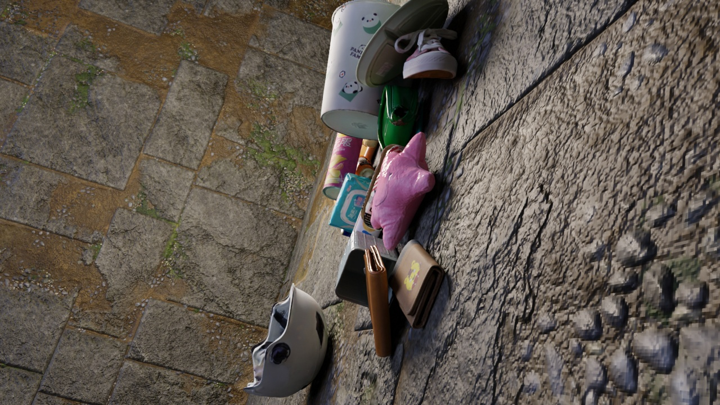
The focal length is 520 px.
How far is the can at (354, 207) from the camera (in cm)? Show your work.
Endpoints: (348, 173), (348, 236)
True span ≈ 14.7 cm
Span in pixels = 236 − 173 = 63 px
Distance from the camera = focal length × true span ÷ span in pixels = 520 × 14.7 ÷ 63 = 121.3 cm
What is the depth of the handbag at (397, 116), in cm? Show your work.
Endpoints: (394, 84), (384, 148)
True span ≈ 12.6 cm
Span in pixels = √((394 − 384)² + (148 − 84)²) = 65 px
Distance from the camera = focal length × true span ÷ span in pixels = 520 × 12.6 ÷ 65 = 100.8 cm
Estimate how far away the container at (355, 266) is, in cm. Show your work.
Endpoints: (378, 238), (353, 303)
True span ≈ 11.6 cm
Span in pixels = √((378 − 353)² + (303 − 238)²) = 70 px
Distance from the camera = focal length × true span ÷ span in pixels = 520 × 11.6 ÷ 70 = 86.2 cm
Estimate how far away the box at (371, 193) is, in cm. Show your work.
Endpoints: (393, 144), (367, 232)
True span ≈ 17.3 cm
Span in pixels = √((393 − 367)² + (232 − 144)²) = 92 px
Distance from the camera = focal length × true span ÷ span in pixels = 520 × 17.3 ÷ 92 = 97.8 cm
